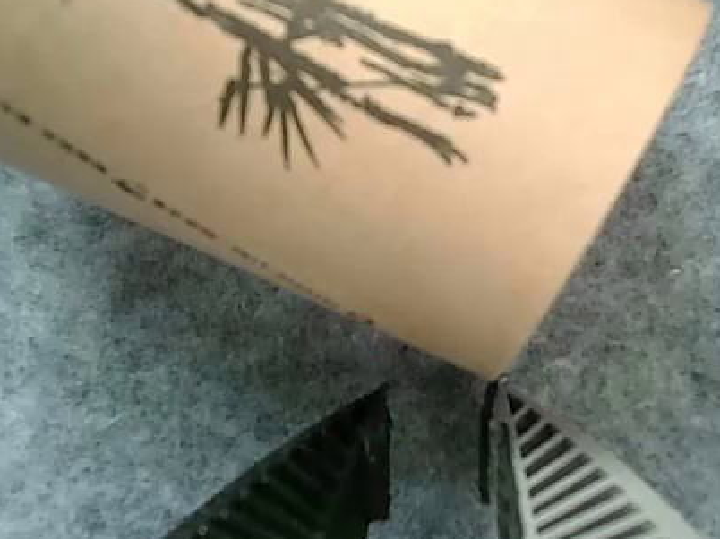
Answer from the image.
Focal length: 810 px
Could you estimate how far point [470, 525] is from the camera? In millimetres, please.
121
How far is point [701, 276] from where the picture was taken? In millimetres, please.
115
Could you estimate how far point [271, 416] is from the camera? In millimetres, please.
129
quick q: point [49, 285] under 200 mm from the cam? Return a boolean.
True
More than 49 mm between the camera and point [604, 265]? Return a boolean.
True
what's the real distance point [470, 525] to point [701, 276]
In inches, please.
2.0
